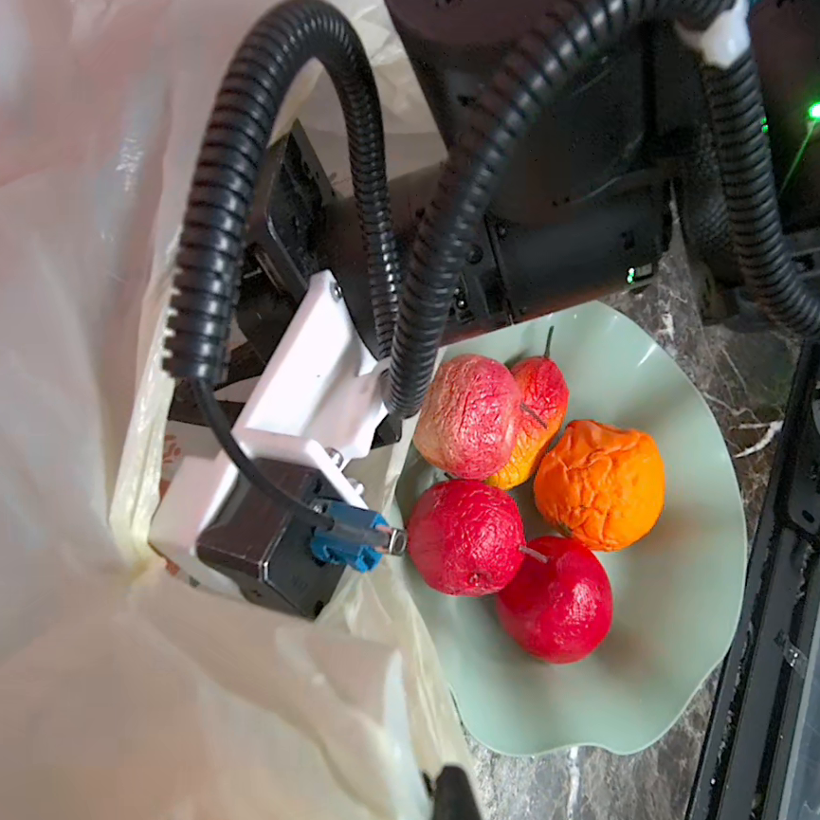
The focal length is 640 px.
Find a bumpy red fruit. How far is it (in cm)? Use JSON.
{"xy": [472, 403], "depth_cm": 29.8}
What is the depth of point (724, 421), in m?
0.45
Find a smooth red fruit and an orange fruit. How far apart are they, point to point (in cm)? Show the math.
Smooth red fruit: pixel (560, 596), depth ≈ 30.9 cm
Orange fruit: pixel (598, 486), depth ≈ 32.8 cm
Offset in the image plane ≈ 5.4 cm
Depth offset = 32.8 - 30.9 = 1.9 cm
Total distance = √(offset in the image plane² + depth offset²) = √(5.4² + 1.9²) = 5.7 cm
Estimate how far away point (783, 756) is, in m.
0.39
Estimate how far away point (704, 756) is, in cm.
37.3
